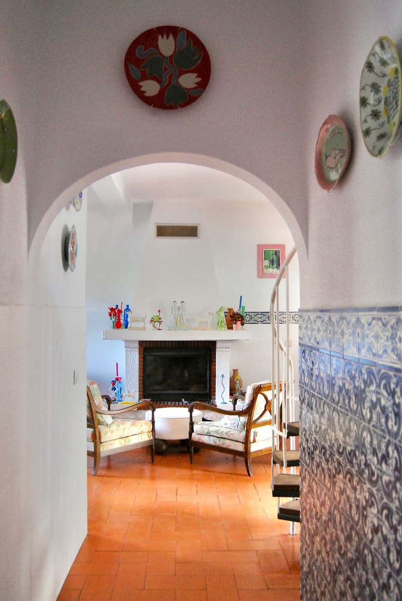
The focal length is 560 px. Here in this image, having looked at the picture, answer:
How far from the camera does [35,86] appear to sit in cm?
242

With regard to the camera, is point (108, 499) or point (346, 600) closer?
point (346, 600)

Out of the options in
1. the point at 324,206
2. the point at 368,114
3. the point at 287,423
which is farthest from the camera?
the point at 287,423

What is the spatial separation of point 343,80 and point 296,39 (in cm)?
74

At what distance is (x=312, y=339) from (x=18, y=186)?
1.34m

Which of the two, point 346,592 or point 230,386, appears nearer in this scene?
point 346,592

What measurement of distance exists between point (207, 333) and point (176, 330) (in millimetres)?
414

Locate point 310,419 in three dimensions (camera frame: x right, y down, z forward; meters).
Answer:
(0.45, 0.48, 2.29)

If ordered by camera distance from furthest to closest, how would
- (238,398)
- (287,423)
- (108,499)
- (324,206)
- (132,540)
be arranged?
(238,398) → (108,499) → (132,540) → (287,423) → (324,206)

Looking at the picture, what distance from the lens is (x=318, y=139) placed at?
6.94 ft

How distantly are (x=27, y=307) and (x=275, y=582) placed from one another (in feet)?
6.73

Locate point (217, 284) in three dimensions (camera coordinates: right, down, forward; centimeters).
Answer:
(22, -22, 757)

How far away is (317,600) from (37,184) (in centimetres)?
203

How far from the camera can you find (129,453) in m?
6.01

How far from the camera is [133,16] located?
2455mm

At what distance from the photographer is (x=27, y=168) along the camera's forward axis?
7.78 feet

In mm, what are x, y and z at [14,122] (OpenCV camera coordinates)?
(-691, -659, 2044)

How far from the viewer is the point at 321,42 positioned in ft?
7.06

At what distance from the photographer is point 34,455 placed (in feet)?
8.39

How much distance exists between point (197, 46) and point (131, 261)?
5.33 meters

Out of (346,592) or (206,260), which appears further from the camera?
(206,260)

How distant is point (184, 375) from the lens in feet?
24.7

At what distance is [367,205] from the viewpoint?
163cm
